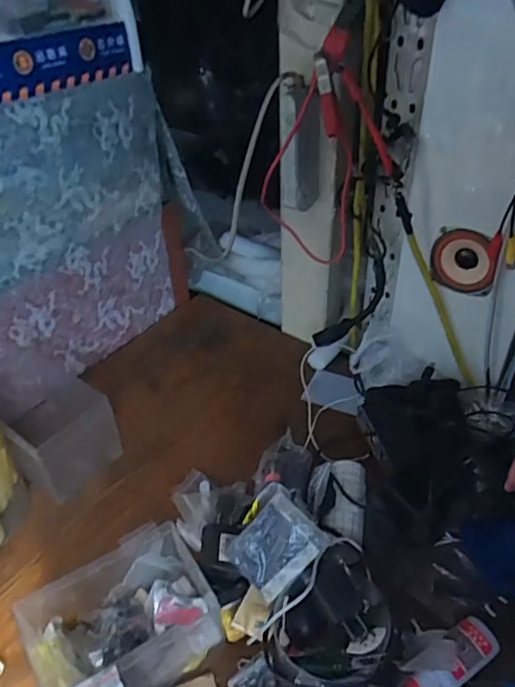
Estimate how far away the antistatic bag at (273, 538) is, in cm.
49.7
